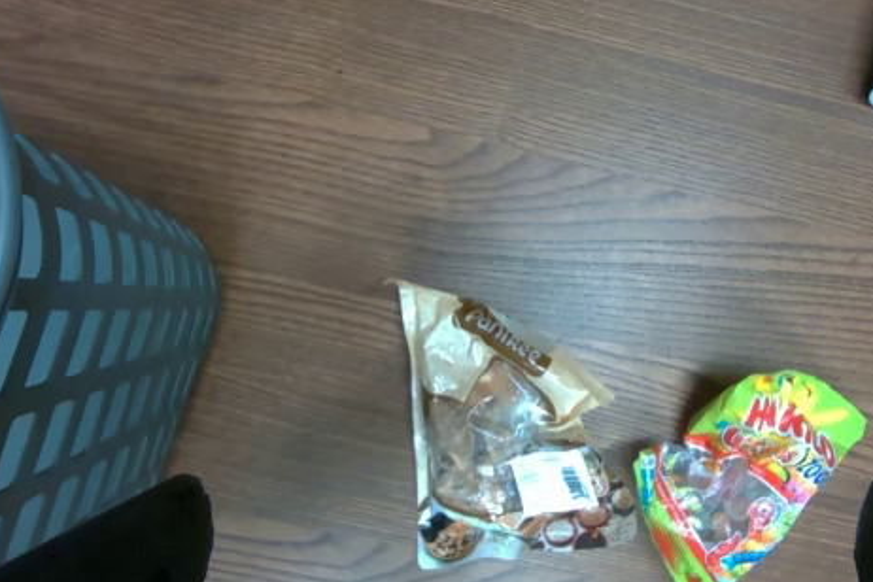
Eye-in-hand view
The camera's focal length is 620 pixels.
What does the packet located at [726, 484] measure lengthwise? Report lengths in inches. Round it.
6 inches.

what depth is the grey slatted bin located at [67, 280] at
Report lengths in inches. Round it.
8 inches.

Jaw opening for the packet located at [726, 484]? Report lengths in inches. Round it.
4 inches.

